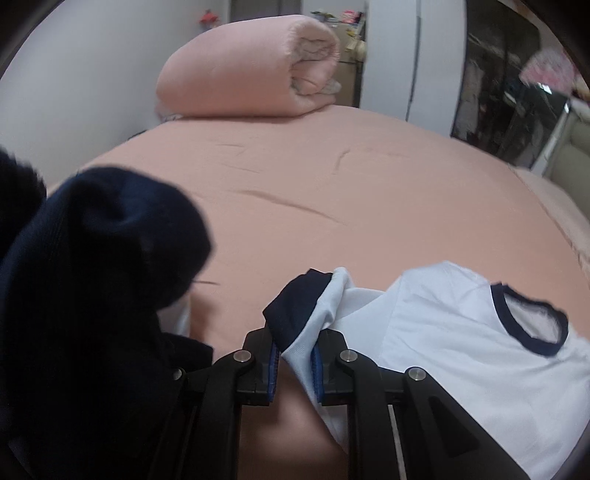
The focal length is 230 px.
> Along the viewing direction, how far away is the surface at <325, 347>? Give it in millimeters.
It's about 86 mm away.
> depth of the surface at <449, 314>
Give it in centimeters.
It's 15.6 cm away.
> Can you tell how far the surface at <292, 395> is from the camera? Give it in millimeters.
It's roughly 136 mm from the lens.
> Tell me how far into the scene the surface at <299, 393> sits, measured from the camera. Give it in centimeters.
Roughly 13.7 cm.
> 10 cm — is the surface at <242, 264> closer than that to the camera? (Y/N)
N
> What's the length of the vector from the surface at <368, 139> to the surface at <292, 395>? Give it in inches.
It's about 25.8 in.
